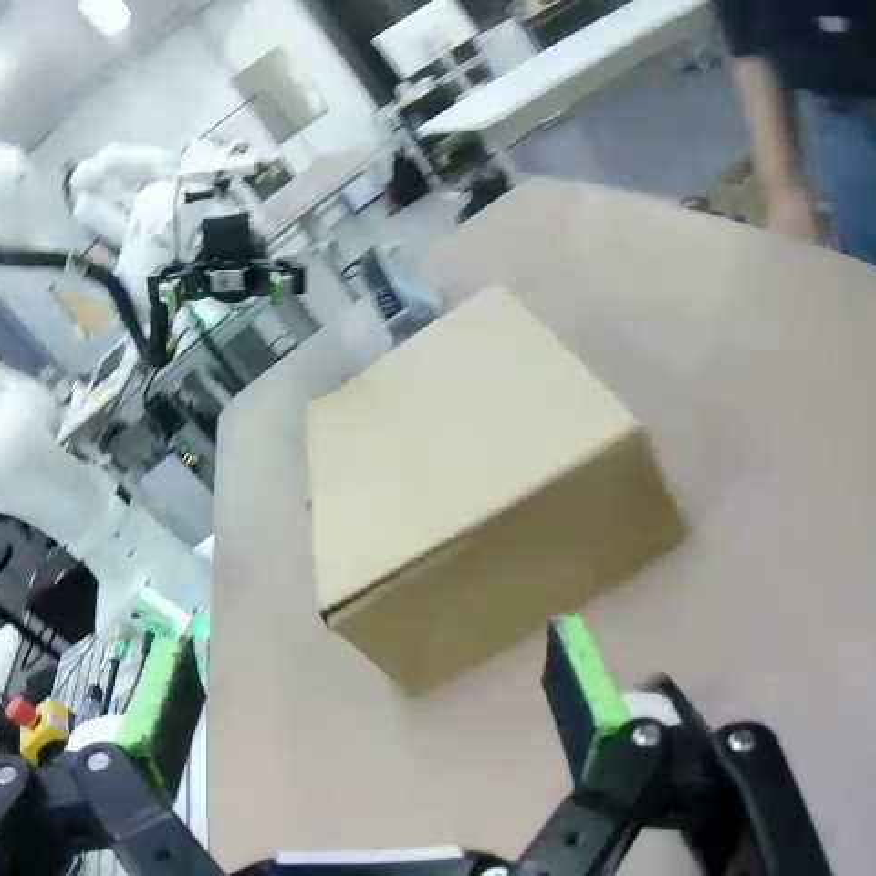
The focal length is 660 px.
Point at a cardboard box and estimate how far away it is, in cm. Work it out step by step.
Position in the image: (490, 491)
Edge pixels: (316, 585), (613, 396)
Span in the image = √((613 − 316)² + (585 − 396)²) = 352 px
Physical span ≈ 18.1 cm
Distance from the camera = focal length × physical span ÷ span in the image = 660 × 18.1 ÷ 352 = 33.9 cm
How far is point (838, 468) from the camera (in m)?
0.28
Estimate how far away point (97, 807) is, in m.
0.09
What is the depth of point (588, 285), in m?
0.58
